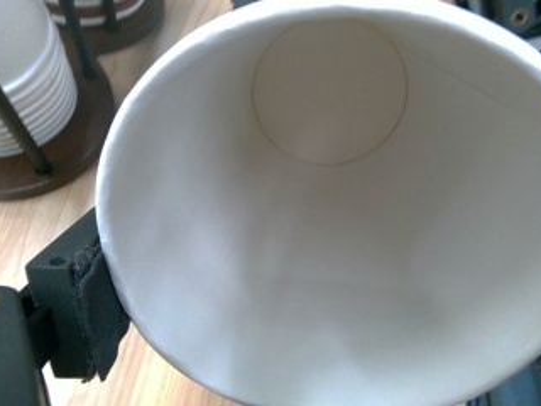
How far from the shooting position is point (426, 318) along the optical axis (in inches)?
2.95

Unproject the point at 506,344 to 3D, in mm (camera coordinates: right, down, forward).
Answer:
(40, 24, 62)

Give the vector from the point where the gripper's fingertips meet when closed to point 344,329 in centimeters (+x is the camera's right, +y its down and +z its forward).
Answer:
(0.7, 2.6, -3.1)

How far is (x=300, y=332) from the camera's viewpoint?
81 mm

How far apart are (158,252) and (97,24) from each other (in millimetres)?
210

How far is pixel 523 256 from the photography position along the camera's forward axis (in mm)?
62

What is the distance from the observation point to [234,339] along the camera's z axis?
7.7 cm

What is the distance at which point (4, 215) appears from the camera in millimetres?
187

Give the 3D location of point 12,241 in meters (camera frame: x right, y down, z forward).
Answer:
(-0.130, 0.019, 0.183)

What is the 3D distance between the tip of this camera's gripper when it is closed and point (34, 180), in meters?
0.150

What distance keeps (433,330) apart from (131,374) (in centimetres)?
15.2

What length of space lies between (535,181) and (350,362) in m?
0.049

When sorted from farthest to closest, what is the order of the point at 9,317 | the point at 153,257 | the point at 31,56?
1. the point at 31,56
2. the point at 153,257
3. the point at 9,317

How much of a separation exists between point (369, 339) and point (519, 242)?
1.38 inches

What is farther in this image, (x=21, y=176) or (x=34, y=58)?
(x=21, y=176)

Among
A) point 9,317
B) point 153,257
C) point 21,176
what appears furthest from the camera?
point 21,176

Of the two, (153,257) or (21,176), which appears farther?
(21,176)

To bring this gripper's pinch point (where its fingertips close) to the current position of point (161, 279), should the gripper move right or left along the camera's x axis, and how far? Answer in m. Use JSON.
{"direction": "left", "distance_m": 0.031}

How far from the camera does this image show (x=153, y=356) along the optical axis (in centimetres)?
17.9

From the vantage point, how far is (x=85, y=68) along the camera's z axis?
20.6 centimetres

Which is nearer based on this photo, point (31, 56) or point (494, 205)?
point (494, 205)

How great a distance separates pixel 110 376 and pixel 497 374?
167mm

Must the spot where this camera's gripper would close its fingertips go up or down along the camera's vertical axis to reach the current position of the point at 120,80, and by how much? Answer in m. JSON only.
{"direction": "up", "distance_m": 0.080}

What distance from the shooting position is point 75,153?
0.643 feet

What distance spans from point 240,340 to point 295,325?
1.3cm

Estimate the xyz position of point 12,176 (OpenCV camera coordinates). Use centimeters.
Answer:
(-13.1, -1.3, 18.4)

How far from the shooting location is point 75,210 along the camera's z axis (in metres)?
0.196
